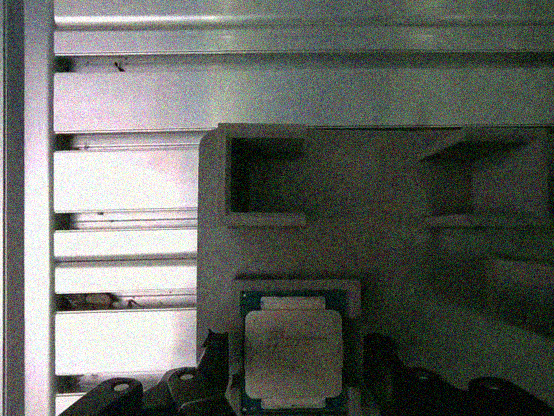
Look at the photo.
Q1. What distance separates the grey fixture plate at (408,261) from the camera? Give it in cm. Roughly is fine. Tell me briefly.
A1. Somewhere near 17 centimeters.

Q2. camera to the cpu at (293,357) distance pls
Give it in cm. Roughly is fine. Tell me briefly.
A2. Approximately 15 centimeters.

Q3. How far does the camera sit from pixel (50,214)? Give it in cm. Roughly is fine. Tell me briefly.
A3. About 17 centimeters from the camera.

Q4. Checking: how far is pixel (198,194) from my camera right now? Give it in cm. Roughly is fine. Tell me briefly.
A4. Pixel (198,194) sits about 17 centimeters away.

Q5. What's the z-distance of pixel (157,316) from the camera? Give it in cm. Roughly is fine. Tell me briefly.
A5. Estimated at 17 centimeters.

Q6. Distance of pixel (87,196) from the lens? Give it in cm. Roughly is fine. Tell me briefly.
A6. Its depth is about 17 centimeters.

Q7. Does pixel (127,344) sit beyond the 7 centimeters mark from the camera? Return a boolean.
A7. true

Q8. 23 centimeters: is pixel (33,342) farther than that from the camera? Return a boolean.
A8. false

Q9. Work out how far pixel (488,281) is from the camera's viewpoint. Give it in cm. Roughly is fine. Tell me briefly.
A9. 17 centimeters, roughly.

